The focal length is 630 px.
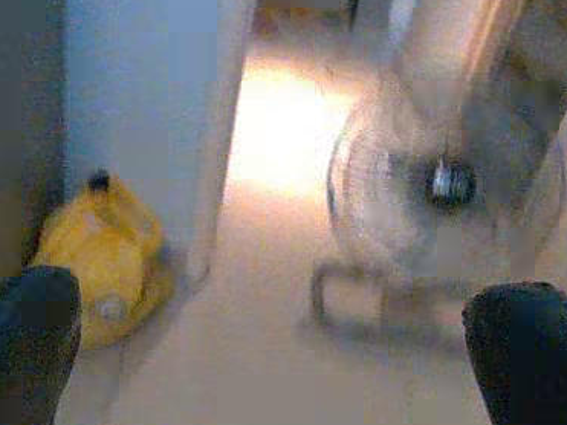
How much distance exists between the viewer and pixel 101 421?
0.97 metres

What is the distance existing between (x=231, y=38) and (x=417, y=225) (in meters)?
0.51

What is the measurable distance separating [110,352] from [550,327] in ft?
3.61

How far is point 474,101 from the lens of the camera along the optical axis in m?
1.22

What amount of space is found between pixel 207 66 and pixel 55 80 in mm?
256

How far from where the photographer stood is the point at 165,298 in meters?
1.26

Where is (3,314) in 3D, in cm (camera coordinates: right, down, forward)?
(-3.5, 1.3, 7.5)

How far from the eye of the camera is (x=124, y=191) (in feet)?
3.85

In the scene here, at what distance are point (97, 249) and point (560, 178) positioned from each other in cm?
86.7

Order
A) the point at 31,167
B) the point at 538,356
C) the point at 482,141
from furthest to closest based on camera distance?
the point at 482,141, the point at 31,167, the point at 538,356

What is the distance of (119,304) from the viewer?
1.01 meters

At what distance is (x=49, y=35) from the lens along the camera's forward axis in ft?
3.12

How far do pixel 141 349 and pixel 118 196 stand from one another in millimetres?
287

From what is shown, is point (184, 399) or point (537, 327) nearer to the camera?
point (537, 327)

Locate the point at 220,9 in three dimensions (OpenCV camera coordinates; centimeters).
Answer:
(-10.4, -33.0, 104.2)

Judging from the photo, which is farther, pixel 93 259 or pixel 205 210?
pixel 205 210

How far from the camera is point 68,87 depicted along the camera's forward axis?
1.09 m

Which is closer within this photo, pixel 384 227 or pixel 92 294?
pixel 92 294

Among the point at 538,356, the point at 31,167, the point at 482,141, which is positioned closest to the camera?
the point at 538,356

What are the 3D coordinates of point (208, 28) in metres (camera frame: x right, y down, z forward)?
(-0.127, -0.306, 1.059)

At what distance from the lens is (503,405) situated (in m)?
0.10

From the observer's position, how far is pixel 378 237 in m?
1.28

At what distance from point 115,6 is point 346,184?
0.53m
